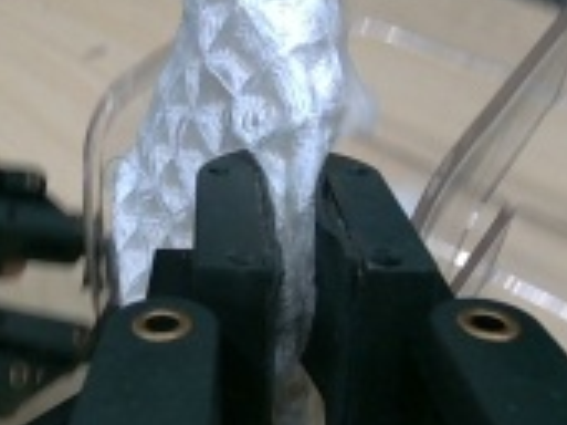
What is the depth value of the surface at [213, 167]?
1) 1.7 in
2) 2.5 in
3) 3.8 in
3

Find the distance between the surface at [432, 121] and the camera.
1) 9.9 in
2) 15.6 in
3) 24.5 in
2

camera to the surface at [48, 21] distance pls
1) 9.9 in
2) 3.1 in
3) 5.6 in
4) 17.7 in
4

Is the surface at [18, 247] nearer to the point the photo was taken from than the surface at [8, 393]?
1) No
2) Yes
1

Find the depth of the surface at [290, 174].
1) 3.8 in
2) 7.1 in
1

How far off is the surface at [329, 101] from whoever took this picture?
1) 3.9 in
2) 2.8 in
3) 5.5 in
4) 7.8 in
1

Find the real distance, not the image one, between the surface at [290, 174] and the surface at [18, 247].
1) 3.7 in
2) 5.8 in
2

